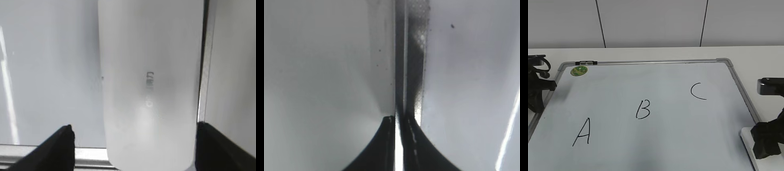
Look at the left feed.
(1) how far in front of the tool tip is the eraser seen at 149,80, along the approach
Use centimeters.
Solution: Looks like 5.5 centimeters.
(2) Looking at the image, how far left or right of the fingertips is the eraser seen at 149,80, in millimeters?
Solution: About 12 millimeters to the right, I think.
